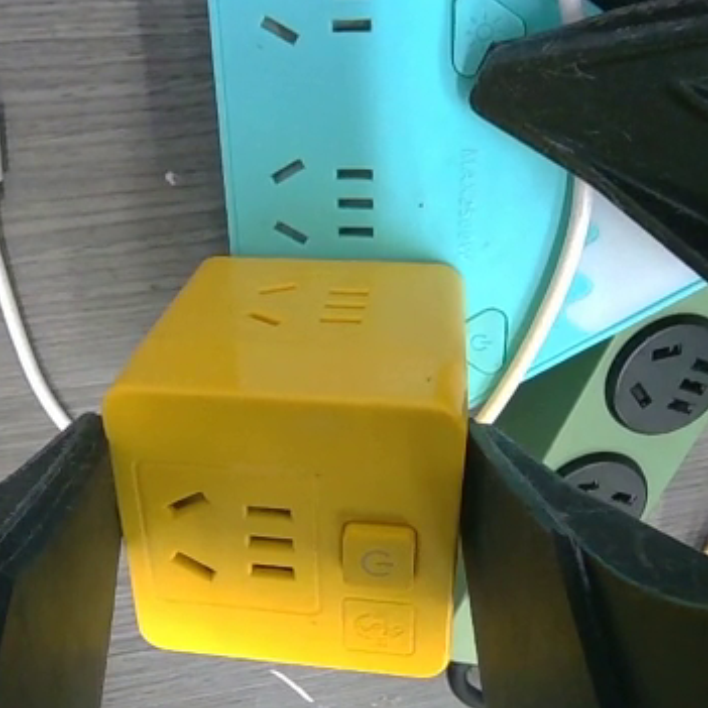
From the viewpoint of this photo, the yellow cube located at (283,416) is 12.2 cm away.
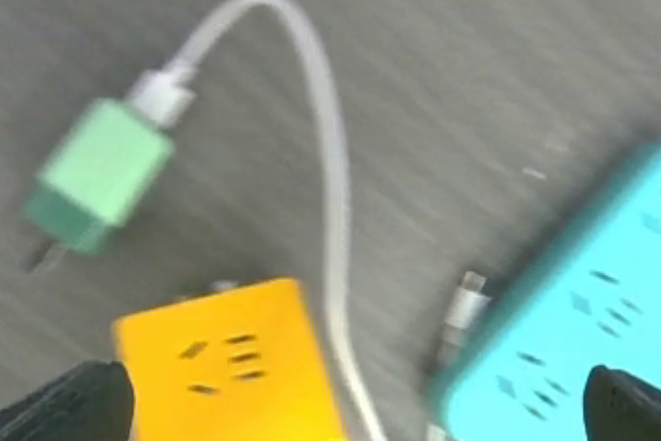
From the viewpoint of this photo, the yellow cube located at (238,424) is 22.9 cm away.
